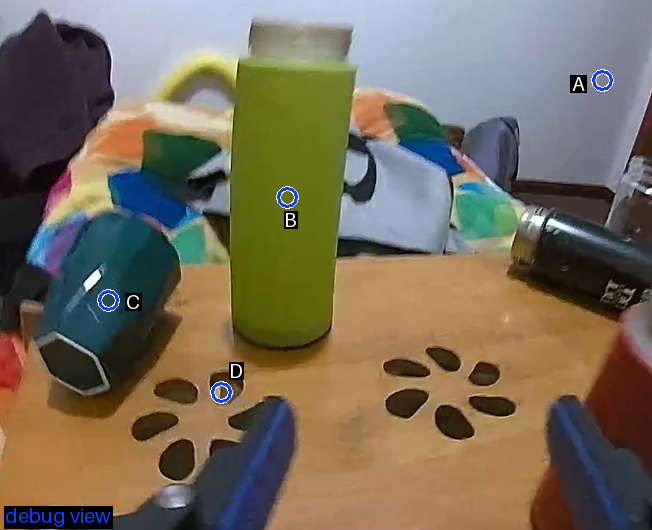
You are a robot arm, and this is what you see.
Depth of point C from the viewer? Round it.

22 centimeters

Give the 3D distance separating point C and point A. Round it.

245 centimeters

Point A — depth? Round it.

193 centimeters

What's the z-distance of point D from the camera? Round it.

24 centimeters

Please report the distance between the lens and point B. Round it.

24 centimeters

